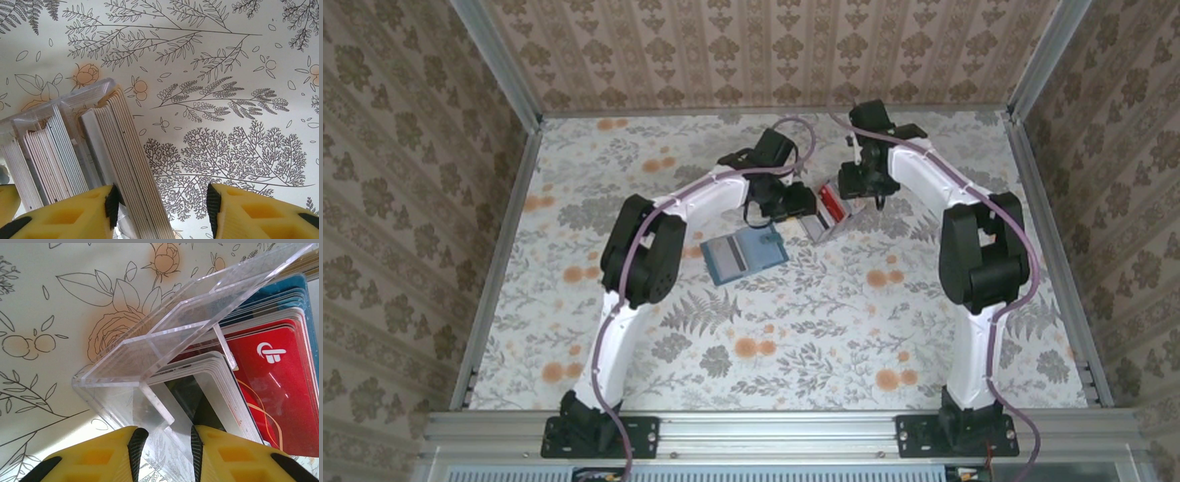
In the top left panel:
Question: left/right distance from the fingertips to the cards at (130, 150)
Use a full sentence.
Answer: Centering the tool tip on the cards at (130, 150) calls for a sideways translation of 0.016 meters to the left.

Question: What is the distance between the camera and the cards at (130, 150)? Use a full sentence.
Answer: The cards at (130, 150) appear at a camera distance of 0.094 meters.

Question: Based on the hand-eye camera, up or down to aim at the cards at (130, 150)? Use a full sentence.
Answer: In the gripper's camera frame, the direction toward the cards at (130, 150) is up.

